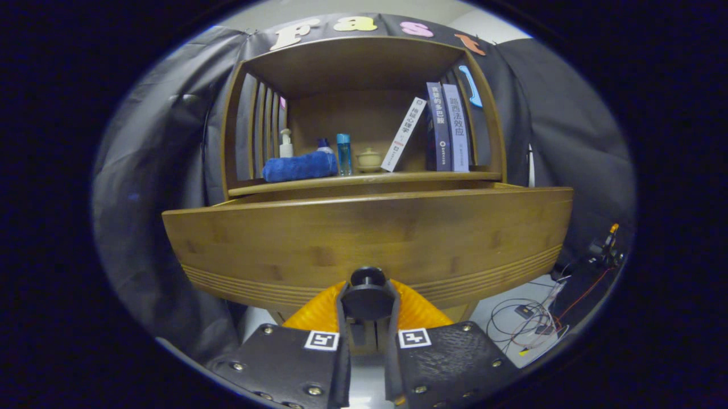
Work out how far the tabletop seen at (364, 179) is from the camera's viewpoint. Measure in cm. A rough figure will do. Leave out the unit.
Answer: 29
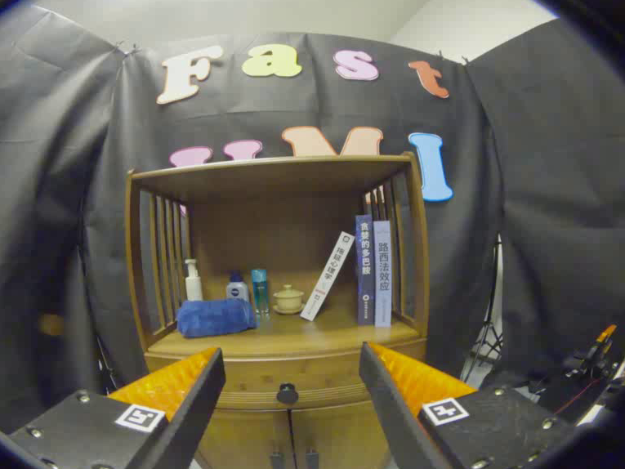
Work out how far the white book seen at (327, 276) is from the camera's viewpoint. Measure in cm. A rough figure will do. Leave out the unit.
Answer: 63
